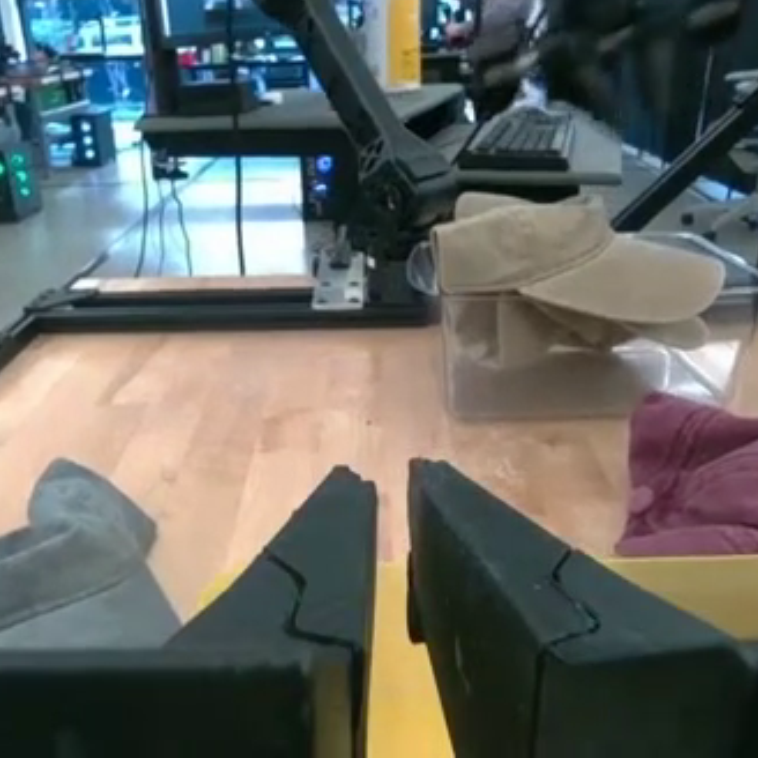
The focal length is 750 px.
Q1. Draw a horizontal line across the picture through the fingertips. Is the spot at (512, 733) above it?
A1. Nope.

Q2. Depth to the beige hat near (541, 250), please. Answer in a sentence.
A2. The camera sees the beige hat near (541, 250) at a depth of 50.5 centimetres.

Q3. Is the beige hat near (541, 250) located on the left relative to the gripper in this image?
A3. nope

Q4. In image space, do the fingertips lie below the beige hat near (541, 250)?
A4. Yep.

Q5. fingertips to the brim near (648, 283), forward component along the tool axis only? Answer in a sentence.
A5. The gripper's remaining advance to be level with the brim near (648, 283) is 38.9 centimetres.

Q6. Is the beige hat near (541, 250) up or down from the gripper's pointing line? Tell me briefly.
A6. Go down.

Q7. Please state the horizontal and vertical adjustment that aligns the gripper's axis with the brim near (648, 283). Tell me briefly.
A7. Move 21.2 centimetres to the right and 7.3 centimetres down.

